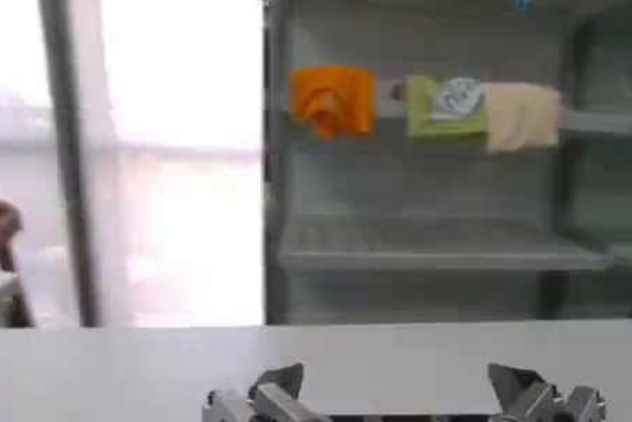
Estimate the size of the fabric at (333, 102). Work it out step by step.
Real span: about 18.1 cm
Opposite edges: (291, 102), (372, 102)
Span in the image = 372 - 291 = 81 px
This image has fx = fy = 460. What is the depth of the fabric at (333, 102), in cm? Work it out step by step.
Depth = focal length * real span / span in the image = 460 * 18.1 / 81 = 102.8 cm
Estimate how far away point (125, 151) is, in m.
1.569
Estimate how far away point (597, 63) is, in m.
1.353
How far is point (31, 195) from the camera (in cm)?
158.9
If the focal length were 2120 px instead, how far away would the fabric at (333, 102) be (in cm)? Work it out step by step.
Depth = focal length * real span / span in the image = 2120 * 18.1 / 81 = 473.7 cm
